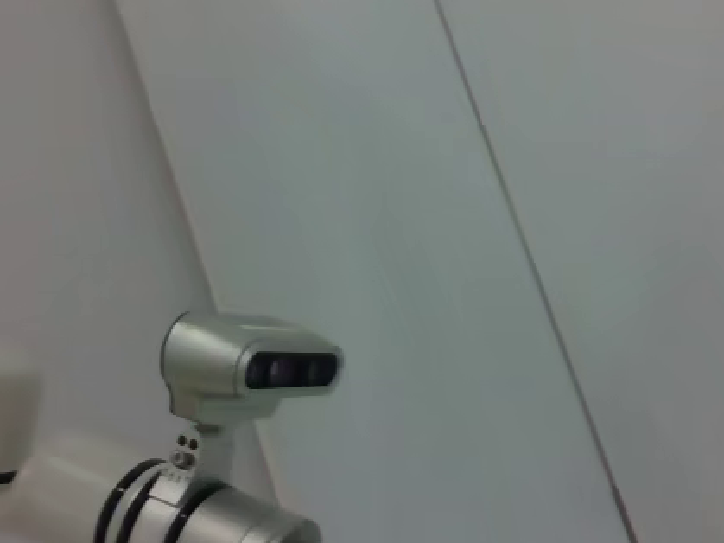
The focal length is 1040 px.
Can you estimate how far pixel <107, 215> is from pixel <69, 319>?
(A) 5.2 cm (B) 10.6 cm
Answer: B
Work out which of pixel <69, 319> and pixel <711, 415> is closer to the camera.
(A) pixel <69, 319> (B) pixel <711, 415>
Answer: B
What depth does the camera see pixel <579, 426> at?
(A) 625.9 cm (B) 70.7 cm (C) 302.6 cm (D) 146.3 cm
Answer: B
